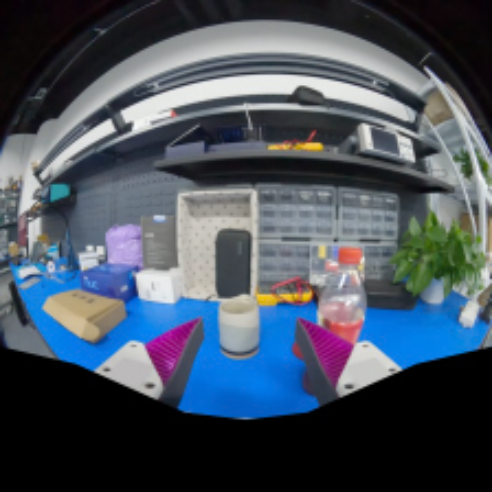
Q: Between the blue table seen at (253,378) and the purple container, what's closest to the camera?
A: The blue table
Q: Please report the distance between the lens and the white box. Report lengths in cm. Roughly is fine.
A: About 56 cm
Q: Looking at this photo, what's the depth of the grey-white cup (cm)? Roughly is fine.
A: About 31 cm
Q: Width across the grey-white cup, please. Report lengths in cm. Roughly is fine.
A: About 7 cm
